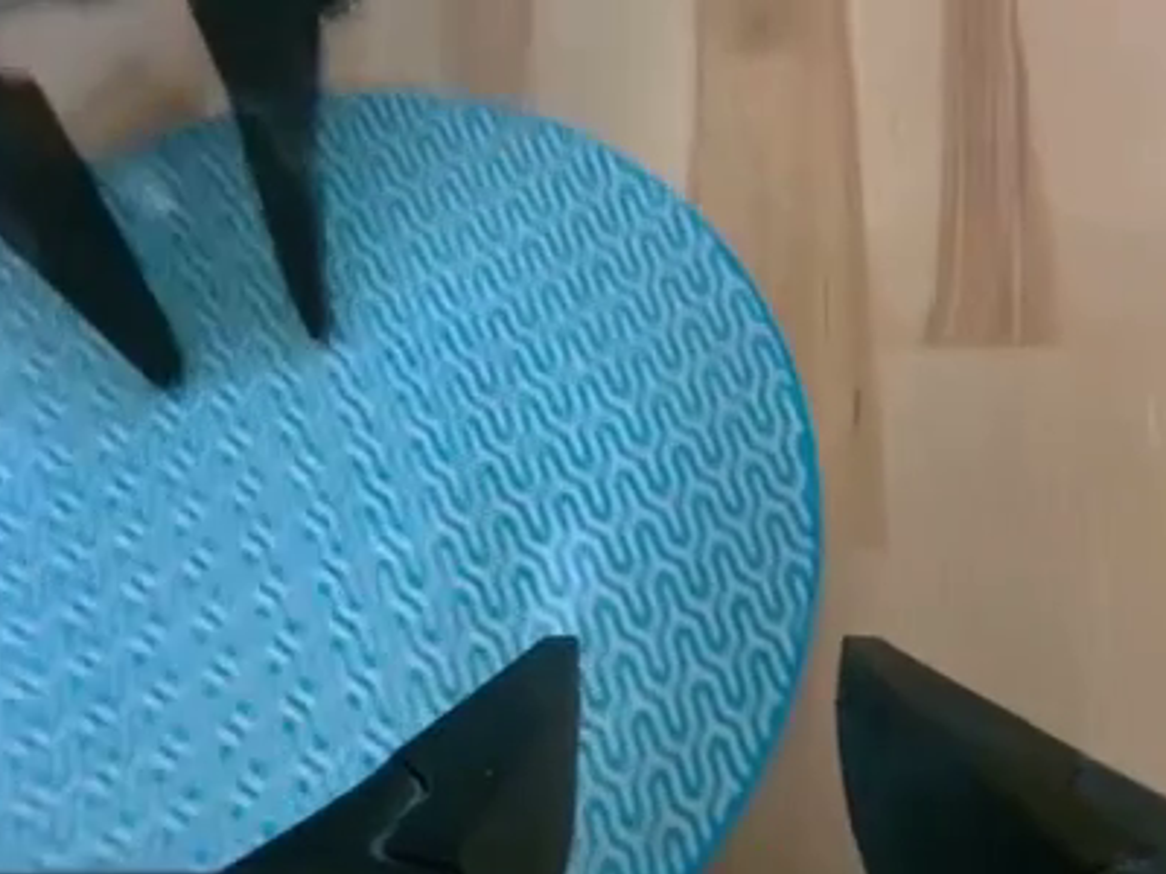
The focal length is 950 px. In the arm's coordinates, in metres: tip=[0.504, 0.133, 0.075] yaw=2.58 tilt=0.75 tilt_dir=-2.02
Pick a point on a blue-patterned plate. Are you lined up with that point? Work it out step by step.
Blue-patterned plate: pixel (135, 598)
Spot straight below the gripper: (749, 761)
Gap right in the picture ≈ -0.125 m
Gap up in the picture ≈ 0.035 m
Picture right, in the arm's axes = (cos(yaw), sin(yaw)) = (cos(2.58), sin(2.58)) = (-0.846, 0.533)
Picture up, in the arm's axes = (-sin(yaw), cos(yaw)) = (-0.533, -0.846)
Move = gap right * picture right + gap up * picture up = -0.125 * (-0.846, 0.533) + 0.035 * (-0.533, -0.846) = (0.087, -0.096) m
Target = tip + move = (0.504, 0.133) + (0.087, -0.096) = (0.591, 0.037) m
Distance to move = sqrt(0.087^2 + (-0.096)^2) = 0.130 m
Lined up (within 0.02 m)? 0.130 >= 0.02, so no
